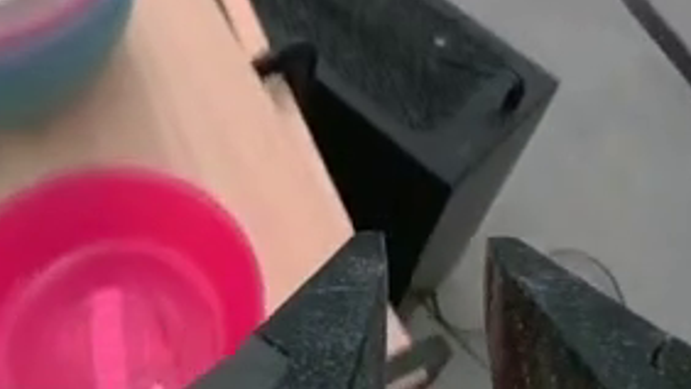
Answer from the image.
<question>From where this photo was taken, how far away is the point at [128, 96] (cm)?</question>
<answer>40.3</answer>
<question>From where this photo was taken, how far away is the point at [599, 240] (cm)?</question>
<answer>162.7</answer>
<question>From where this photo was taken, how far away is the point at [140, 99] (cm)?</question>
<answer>40.3</answer>
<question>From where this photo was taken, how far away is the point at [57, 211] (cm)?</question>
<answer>32.2</answer>
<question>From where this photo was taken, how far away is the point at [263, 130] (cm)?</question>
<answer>40.6</answer>
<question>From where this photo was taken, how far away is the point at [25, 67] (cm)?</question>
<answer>31.0</answer>
